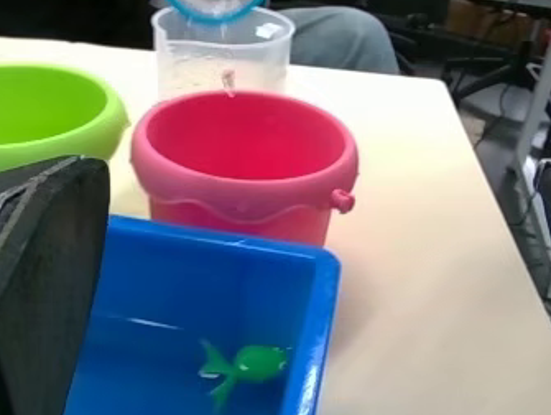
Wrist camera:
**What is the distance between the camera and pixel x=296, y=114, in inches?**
14.2 inches, roughly.

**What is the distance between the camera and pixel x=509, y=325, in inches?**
14.2 inches, roughly.

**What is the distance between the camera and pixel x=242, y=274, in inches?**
10.6 inches, roughly.

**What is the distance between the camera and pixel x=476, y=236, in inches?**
17.1 inches, roughly.

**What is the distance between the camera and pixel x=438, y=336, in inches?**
13.7 inches, roughly.

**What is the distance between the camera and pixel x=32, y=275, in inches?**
2.6 inches, roughly.

